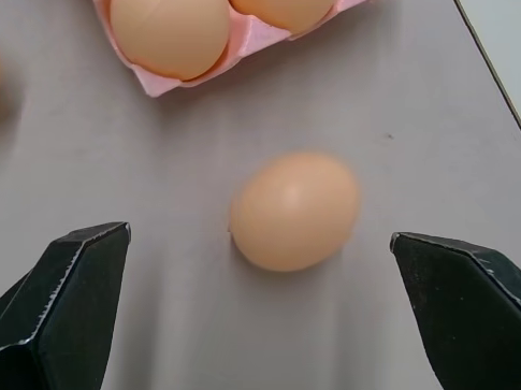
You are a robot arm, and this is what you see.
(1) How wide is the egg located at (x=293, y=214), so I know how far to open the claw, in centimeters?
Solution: Best guess: 4.6 cm.
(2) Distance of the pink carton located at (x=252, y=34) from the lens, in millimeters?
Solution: About 145 mm from the camera.
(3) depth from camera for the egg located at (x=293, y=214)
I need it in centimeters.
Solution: Estimated at 13.5 cm.
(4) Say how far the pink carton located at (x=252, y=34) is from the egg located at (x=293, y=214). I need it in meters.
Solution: roughly 0.064 m
